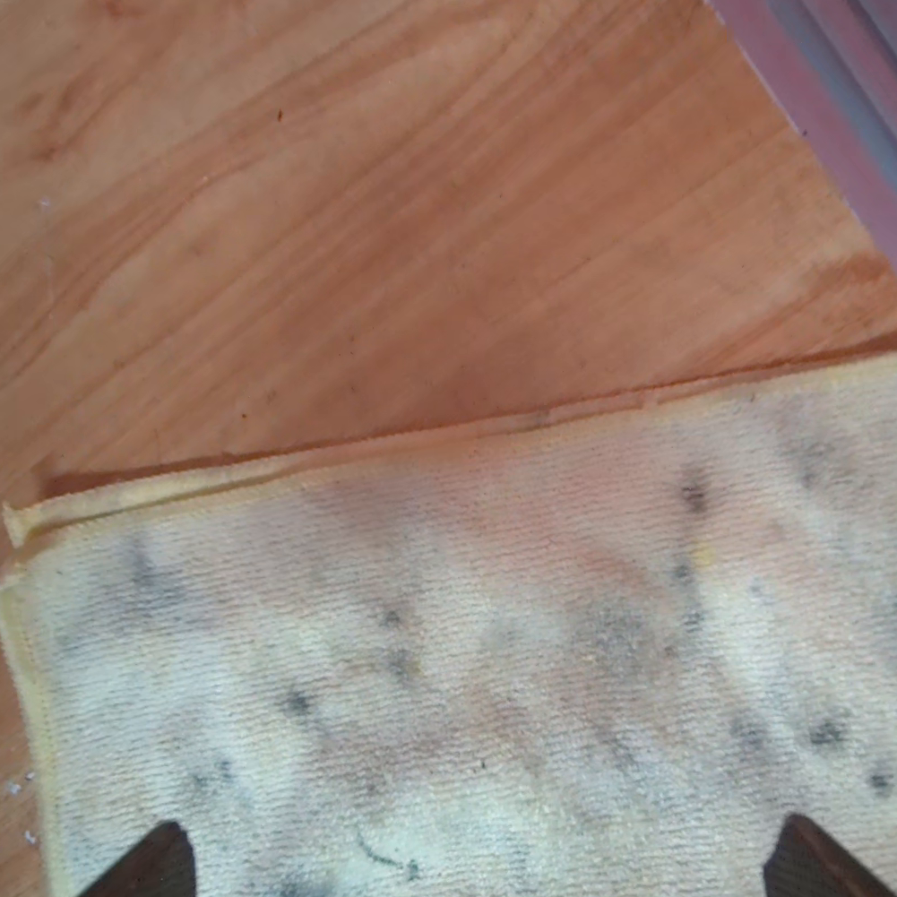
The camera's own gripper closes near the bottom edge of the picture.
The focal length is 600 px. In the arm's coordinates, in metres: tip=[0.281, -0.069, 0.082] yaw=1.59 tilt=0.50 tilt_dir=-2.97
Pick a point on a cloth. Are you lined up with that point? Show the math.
Cloth: at (483, 674)
Going straight down, the gripper lands at: (512, 720)
Gap right in the picture: about -0.009 m
Gap up in the picture: about 0.011 m
Picture right, in the arm's axes = (cos(yaw), sin(yaw)) = (cos(1.59), sin(1.59)) = (-0.019, 1.000)
Picture up, in the arm's axes = (-sin(yaw), cos(yaw)) = (-1.000, -0.019)
Move = gap right * picture right + gap up * picture up = -0.009 * (-0.019, 1.000) + 0.011 * (-1.000, -0.019) = (-0.011, -0.009) m
Target = tip + move = (0.281, -0.069) + (-0.011, -0.009) = (0.270, -0.078) m
Distance to move = sqrt((-0.011)^2 + (-0.009)^2) = 0.014 m
Lined up (within 0.02 m)? 0.014 < 0.02, so yes
